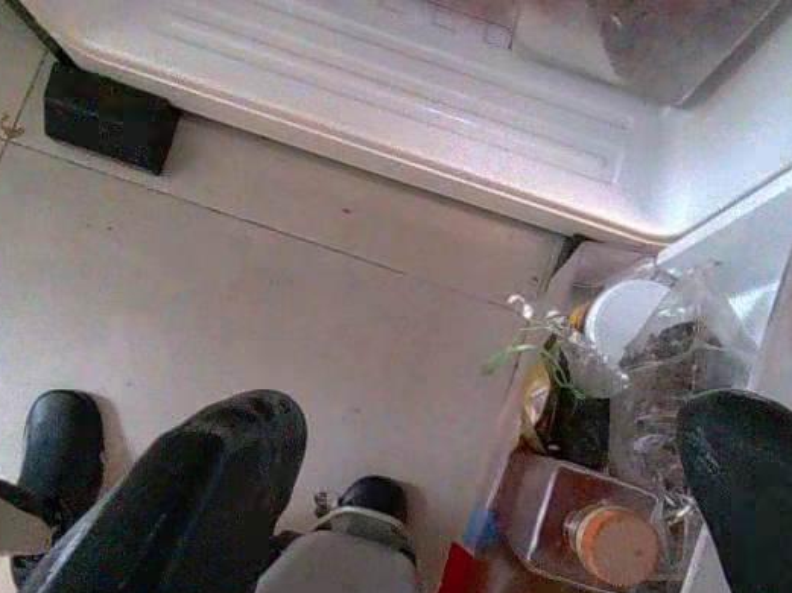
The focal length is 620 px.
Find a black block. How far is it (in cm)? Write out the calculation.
Location: (110, 114)
Edge pixels: (95, 153), (119, 84)
Size in the image = √((119 - 95)² + (153 - 84)²) = 73 px
True size ≈ 7.2 cm
Distance from the camera = focal length × true size / size in the image = 620 × 7.2 / 73 = 61.2 cm
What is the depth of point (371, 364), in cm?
63.1
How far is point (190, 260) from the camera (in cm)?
62.4
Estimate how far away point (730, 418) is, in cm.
9.2
